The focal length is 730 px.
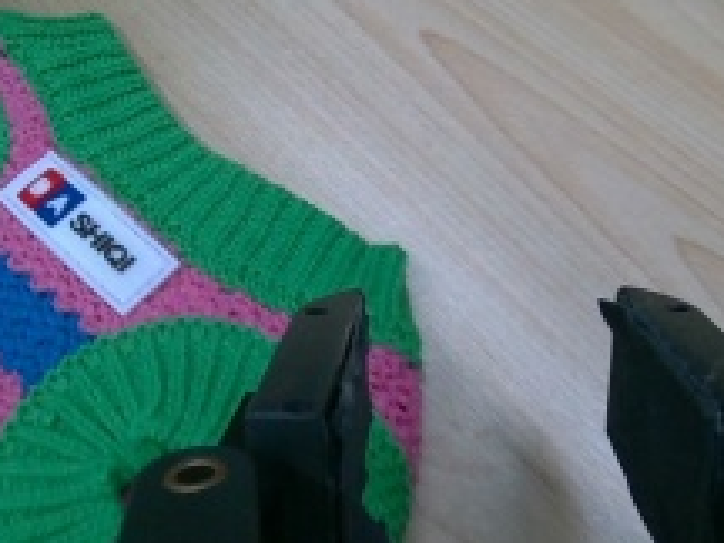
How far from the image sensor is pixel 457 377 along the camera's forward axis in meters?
0.134

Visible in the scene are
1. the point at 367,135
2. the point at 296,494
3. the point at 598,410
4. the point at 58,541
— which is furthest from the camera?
the point at 367,135

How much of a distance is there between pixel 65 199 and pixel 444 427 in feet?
0.280

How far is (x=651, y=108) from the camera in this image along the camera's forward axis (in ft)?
0.522

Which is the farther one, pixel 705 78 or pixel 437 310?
pixel 705 78

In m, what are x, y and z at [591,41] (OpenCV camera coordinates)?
(0.055, -0.054, 0.169)

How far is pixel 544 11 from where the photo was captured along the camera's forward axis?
0.175 m

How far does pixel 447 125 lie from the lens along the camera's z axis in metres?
0.161

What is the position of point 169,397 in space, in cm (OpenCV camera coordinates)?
(-3.1, 2.0, 12.0)

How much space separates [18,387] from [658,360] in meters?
0.106

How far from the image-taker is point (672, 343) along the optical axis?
77 millimetres

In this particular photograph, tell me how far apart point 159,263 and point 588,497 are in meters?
0.088

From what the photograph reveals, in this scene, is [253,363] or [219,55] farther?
[219,55]

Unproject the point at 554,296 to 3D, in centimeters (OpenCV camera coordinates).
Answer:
(3.8, 0.5, 14.0)

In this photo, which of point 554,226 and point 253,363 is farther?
point 554,226

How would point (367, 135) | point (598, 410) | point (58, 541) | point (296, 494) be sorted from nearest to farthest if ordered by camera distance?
point (296, 494) < point (58, 541) < point (598, 410) < point (367, 135)

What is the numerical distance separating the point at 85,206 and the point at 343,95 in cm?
5.9

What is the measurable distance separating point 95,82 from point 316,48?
0.049m

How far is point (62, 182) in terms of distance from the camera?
0.150m

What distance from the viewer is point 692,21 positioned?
0.171m

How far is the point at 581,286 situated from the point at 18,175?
11.3 cm

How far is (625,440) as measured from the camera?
0.287ft

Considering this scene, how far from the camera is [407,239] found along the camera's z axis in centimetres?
14.8
